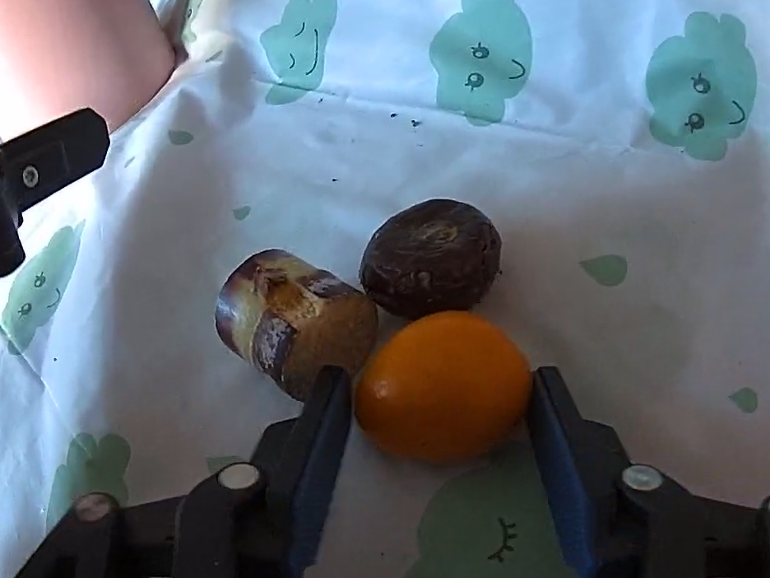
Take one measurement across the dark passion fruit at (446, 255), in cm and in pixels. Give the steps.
True span ≈ 3.9 cm
Edges: (359, 271), (501, 245)
Apparent span = √((501 - 359)² + (271 - 245)²) = 144 px
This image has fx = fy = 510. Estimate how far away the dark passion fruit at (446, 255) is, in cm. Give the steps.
Depth = focal length × true span / apparent span = 510 × 3.9 / 144 = 13.8 cm
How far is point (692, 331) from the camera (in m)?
0.127
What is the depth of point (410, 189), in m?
0.180
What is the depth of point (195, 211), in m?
0.185
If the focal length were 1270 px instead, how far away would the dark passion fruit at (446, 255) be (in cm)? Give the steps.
Depth = focal length × true span / apparent span = 1270 × 3.9 / 144 = 34.4 cm
